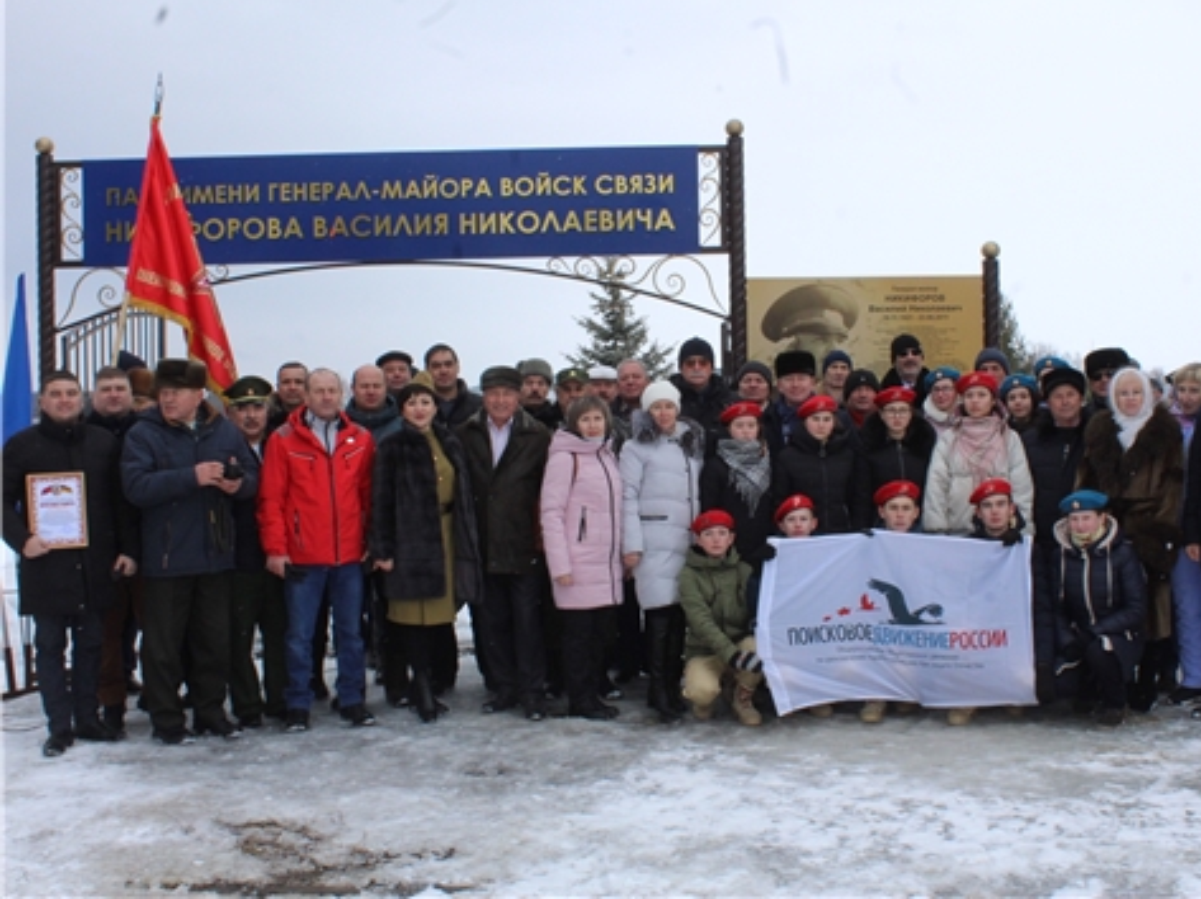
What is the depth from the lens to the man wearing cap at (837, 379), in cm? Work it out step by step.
Edges: (842, 350), (827, 395)
True size parallel to the image plane ≈ 30.6 cm
Apparent size = √((842 - 827)² + (395 - 350)²) = 47 px
Focal length ≈ 1150 px
Depth = focal length · true size / apparent size = 1150 · 30.6 / 47 = 748.7 cm
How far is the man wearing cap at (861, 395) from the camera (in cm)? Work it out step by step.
Edges: (868, 370), (855, 426)
True size parallel to the image plane ≈ 35.0 cm
Apparent size = √((868 - 855)² + (426 - 370)²) = 57 px
Depth = focal length · true size / apparent size = 1150 · 35.0 / 57 = 706.1 cm
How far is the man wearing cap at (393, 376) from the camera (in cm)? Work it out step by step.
Edges: (381, 354), (398, 393)
True size parallel to the image plane ≈ 27.7 cm
Apparent size = √((398 - 381)² + (393 - 354)²) = 43 px
Depth = focal length · true size / apparent size = 1150 · 27.7 / 43 = 740.8 cm
